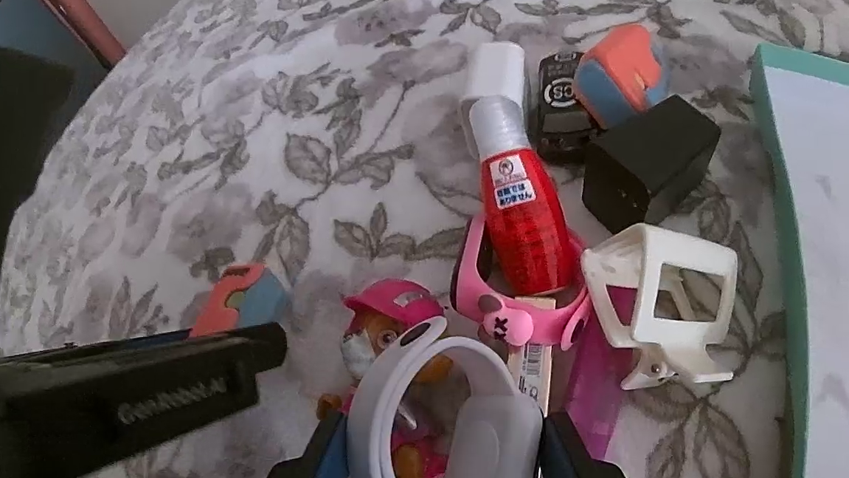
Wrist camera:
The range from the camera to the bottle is 15 centimeters.
